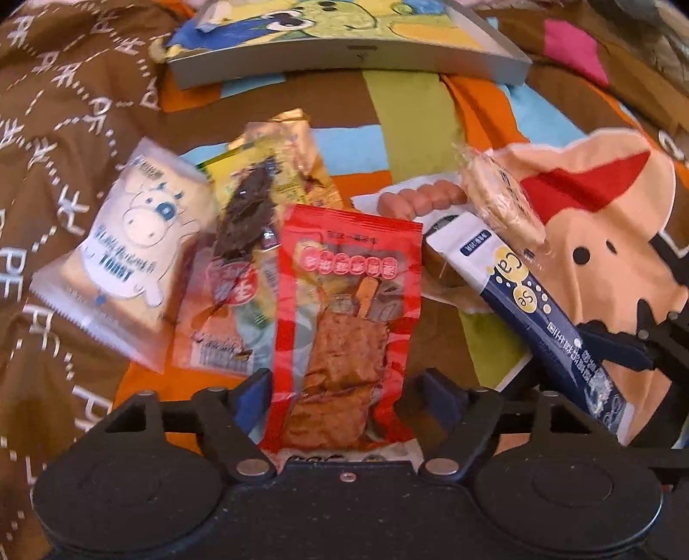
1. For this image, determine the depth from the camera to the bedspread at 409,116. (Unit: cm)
23.5 cm.
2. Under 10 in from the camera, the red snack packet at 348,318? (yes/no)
Yes.
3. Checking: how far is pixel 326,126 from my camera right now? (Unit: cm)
22.5 cm.
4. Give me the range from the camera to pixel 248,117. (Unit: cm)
22.7 cm.
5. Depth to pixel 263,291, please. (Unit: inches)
6.4 in.
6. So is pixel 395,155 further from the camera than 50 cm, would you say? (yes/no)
No.
